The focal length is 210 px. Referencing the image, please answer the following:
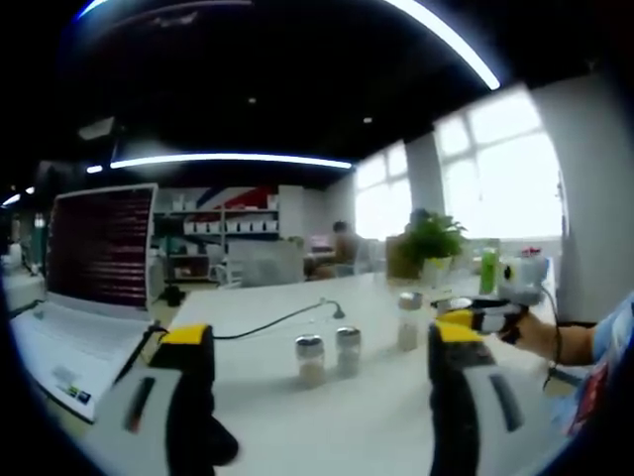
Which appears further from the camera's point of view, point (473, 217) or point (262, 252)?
point (473, 217)

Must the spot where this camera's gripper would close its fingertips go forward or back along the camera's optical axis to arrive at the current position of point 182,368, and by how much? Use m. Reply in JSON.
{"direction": "back", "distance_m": 0.066}

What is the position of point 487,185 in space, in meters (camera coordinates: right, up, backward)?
(1.993, 0.602, -1.853)

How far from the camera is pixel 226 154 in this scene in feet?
10.216

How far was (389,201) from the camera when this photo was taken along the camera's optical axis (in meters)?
3.524

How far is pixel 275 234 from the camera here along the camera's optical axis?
16.500ft

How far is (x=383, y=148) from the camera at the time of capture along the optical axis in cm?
353.7

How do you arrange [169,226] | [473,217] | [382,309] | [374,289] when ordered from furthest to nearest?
[169,226]
[473,217]
[374,289]
[382,309]

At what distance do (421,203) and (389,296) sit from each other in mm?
2450

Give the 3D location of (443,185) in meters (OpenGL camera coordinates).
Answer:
(1.671, 0.691, -2.458)

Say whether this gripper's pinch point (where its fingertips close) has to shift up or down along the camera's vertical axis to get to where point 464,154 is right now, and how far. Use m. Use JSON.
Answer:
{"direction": "up", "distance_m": 1.118}

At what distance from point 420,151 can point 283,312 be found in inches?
120.91

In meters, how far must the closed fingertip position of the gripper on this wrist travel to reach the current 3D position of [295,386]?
0.264

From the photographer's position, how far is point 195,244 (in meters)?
4.305

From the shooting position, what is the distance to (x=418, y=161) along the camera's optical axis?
110.52 inches

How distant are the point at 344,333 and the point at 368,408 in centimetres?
13.9

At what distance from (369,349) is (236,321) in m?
0.415

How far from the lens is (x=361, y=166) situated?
4.219m

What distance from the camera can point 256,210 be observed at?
4.832 m

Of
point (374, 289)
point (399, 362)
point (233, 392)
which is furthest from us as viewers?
point (374, 289)

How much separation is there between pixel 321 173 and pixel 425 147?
3.335 m

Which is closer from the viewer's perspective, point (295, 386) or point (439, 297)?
point (295, 386)

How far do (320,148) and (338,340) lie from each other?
3.953 meters

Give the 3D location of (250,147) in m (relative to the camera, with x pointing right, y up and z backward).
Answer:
(-1.412, 1.730, -3.615)

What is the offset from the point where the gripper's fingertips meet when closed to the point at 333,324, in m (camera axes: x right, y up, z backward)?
(0.034, -0.208, -0.440)

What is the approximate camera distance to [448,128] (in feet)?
7.290
